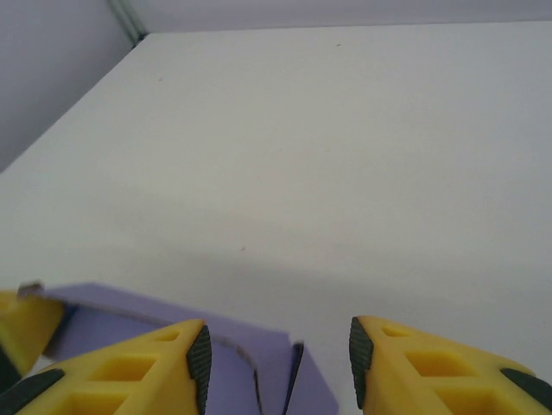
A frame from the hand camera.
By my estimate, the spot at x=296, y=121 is 0.410 m from the camera.
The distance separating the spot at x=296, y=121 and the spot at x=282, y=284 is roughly 0.210 m.
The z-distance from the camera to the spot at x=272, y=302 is 0.281 m.
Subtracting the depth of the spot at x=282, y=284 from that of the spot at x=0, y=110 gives 0.254 m.
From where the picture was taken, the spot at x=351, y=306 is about 0.261 m away.
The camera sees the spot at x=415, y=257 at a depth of 0.271 m.
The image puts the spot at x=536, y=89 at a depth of 0.340 m.
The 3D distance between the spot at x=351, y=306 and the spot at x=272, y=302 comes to 0.064 m.
